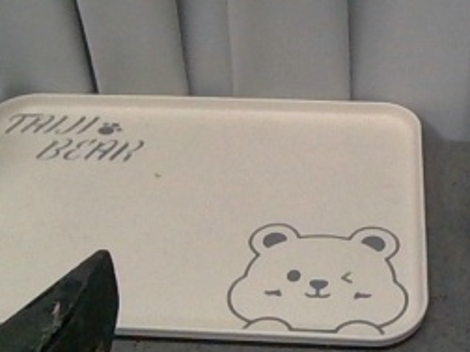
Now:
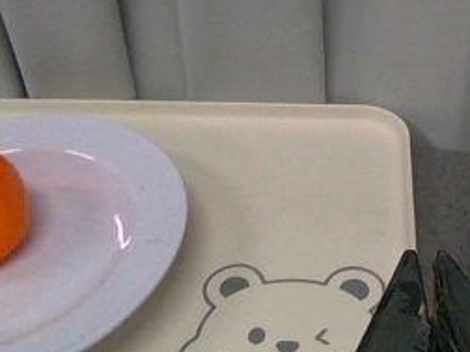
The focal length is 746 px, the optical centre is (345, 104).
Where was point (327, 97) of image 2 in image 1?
[352, 95]
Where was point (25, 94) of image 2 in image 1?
[96, 90]
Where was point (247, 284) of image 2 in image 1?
[285, 238]
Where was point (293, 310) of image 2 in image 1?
[323, 257]
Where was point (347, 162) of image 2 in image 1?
[368, 148]
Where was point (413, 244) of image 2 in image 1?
[422, 212]
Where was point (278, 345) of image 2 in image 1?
[311, 282]
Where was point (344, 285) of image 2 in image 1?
[365, 240]
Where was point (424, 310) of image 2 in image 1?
on the gripper
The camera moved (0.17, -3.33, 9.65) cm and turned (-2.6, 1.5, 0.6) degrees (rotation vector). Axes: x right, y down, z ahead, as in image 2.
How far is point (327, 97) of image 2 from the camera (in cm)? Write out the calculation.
Same point in image 1: (352, 95)
Lens distortion: small
Without the rotation = (352, 95) rotated by (2.6, -1.5, -0.6) degrees = (332, 61)
Shift in y = 61 - 97 = -36 px
Pixels from centre = 61 - 104 = -43 px
Depth = (focal length · move down - pixels from centre · move ahead) / shift = (746 · (-3.33) - (-43) · 9.65) / (-36) = (-2484.18 - (-414.95)) / (-36) = -2069.23 / (-36) = 57.5 cm
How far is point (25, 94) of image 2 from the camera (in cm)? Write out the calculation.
Same point in image 1: (96, 90)
Lens distortion: small
Without the rotation = (96, 90) rotated by (2.6, -1.5, -0.6) degrees = (73, 59)
Shift in x = 73 - 25 = 48 px
Pixels from centre = 73 - 345 = -272 px
Depth = (focal length · move right - pixels from centre · move ahead) / shift = (746 · 0.17 - (-272) · 9.65) / 48 = (126.82 - (-2624.8)) / 48 = 2751.62 / 48 = 57.3 cm
